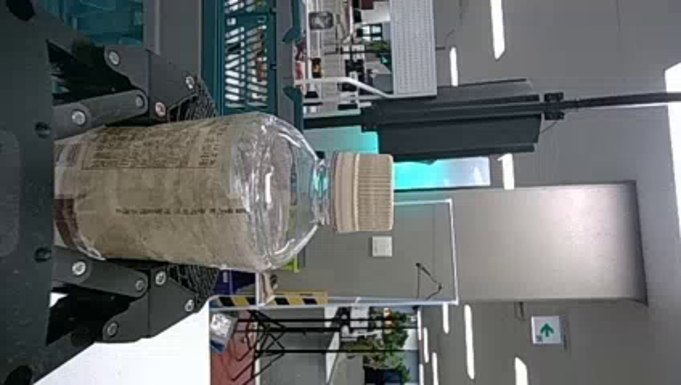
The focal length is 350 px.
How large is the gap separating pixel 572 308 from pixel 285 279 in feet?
7.53

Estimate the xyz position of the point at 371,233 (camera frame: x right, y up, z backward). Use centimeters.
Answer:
(16.7, -27.2, -224.0)

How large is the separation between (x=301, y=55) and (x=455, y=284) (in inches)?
60.46

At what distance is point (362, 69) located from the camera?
8118 millimetres

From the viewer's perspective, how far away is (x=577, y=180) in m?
2.67

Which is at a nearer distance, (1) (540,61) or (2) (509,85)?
(2) (509,85)

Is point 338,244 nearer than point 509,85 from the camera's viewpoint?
No

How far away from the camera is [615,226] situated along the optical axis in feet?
6.84

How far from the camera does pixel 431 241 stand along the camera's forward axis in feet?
7.21

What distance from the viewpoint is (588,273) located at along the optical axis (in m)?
2.07

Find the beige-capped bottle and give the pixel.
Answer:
(161, 193)

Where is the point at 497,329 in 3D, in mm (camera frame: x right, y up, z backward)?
(1874, -1721, -4293)

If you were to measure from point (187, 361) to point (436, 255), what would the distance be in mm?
1750

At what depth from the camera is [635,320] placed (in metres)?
2.11

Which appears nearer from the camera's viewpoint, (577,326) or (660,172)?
(660,172)

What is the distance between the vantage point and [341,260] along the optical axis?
2242mm

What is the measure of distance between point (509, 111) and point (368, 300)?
1320 millimetres

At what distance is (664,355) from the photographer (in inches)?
75.27
